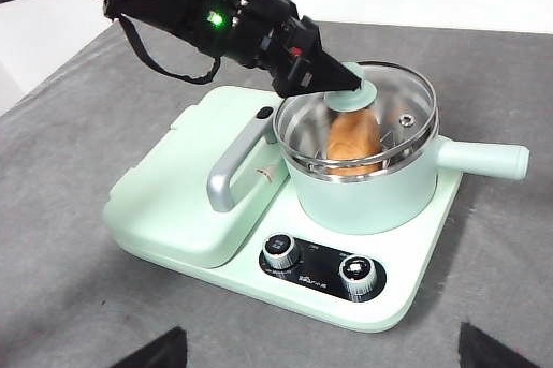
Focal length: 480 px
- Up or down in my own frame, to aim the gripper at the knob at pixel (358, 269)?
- Down
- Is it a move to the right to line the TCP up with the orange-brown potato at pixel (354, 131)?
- Yes
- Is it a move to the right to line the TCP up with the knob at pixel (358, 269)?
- Yes
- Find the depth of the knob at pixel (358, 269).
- 44.6 cm
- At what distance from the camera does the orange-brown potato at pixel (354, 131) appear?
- 46.3 cm
